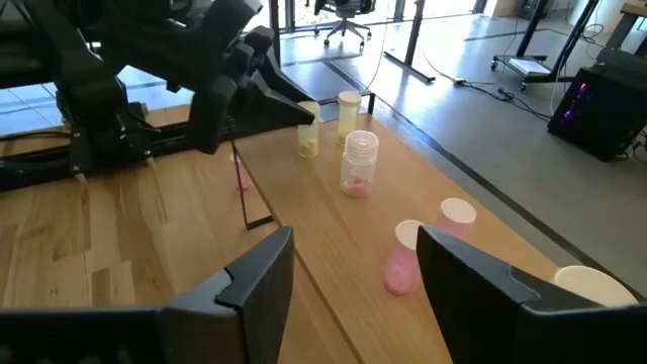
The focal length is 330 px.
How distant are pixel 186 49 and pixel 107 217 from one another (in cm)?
34.3

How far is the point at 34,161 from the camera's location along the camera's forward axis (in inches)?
21.45

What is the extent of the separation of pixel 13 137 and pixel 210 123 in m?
0.602

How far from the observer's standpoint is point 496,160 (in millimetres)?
2150

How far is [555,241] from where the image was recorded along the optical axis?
164.4 cm

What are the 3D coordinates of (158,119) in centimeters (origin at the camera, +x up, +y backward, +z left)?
(13.4, -69.1, 36.7)

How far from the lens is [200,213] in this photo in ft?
1.653

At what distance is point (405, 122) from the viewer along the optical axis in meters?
2.452

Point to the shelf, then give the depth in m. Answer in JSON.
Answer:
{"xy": [334, 254], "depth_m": 0.282}

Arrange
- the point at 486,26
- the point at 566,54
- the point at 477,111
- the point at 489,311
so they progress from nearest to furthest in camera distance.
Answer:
the point at 489,311
the point at 477,111
the point at 566,54
the point at 486,26

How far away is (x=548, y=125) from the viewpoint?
2524mm

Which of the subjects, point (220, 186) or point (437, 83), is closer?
point (220, 186)

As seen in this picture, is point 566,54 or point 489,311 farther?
point 566,54

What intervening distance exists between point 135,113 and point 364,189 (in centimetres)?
53.9

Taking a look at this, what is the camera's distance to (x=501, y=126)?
2.488 metres

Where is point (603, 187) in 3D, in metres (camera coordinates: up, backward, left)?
(-0.029, -1.995, -1.681)

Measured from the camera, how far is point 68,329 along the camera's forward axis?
3.4 cm

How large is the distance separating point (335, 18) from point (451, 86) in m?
1.586
